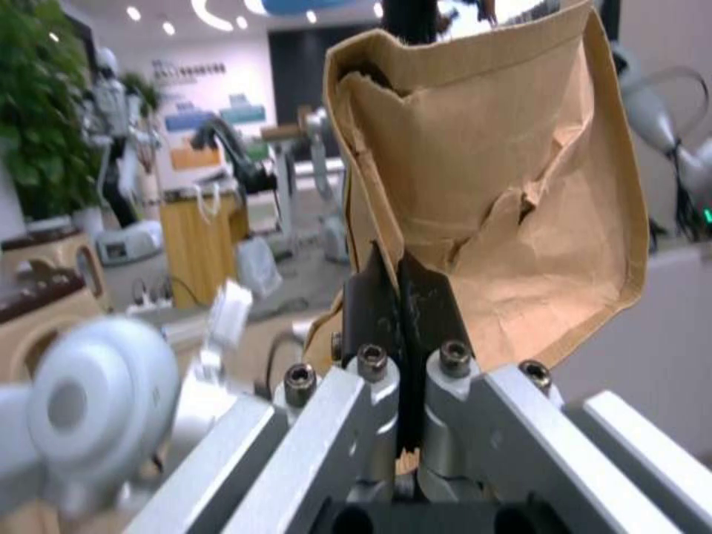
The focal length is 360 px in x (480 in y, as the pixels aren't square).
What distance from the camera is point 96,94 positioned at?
9.121 ft

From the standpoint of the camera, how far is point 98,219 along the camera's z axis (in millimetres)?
2846

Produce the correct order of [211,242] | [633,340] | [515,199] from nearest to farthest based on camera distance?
1. [515,199]
2. [633,340]
3. [211,242]

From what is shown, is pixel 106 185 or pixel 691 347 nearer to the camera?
pixel 691 347

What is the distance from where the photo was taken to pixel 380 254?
0.136 m

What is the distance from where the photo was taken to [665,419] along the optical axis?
2.766ft

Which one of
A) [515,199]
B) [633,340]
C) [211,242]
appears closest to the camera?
[515,199]

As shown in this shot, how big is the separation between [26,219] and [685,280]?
3360 millimetres

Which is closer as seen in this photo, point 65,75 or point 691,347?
point 691,347

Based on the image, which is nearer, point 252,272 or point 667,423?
point 667,423

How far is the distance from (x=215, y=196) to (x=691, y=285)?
75.97 inches

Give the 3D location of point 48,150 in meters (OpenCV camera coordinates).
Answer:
(-2.095, -0.592, 2.447)

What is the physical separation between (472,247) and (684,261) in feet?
2.930

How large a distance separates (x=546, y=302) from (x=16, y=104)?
3.183 m

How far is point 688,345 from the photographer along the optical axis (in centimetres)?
81.9

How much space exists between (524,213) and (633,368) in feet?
2.776

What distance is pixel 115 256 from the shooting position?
9.281 ft

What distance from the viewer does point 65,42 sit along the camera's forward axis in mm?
2571

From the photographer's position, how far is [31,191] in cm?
239.1

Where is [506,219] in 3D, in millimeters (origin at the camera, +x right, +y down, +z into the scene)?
(75, -17, 178)

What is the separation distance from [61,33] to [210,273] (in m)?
1.899

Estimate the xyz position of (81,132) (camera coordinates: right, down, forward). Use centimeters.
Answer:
(-206.3, -75.7, 269.3)

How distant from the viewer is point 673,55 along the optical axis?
163.5cm
